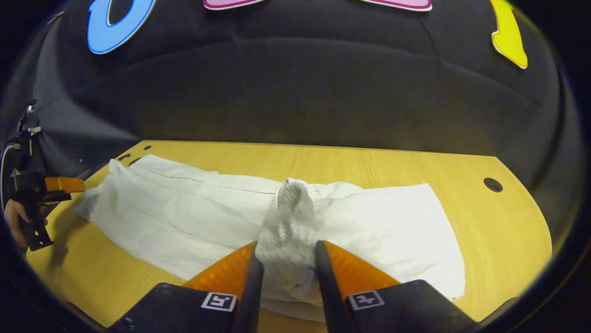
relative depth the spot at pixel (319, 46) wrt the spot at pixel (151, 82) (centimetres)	-5.2
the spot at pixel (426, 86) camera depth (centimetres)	29.0
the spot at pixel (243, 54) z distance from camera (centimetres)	28.2
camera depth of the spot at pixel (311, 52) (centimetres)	27.6
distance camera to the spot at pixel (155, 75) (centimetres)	30.8
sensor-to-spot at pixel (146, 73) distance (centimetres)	30.2
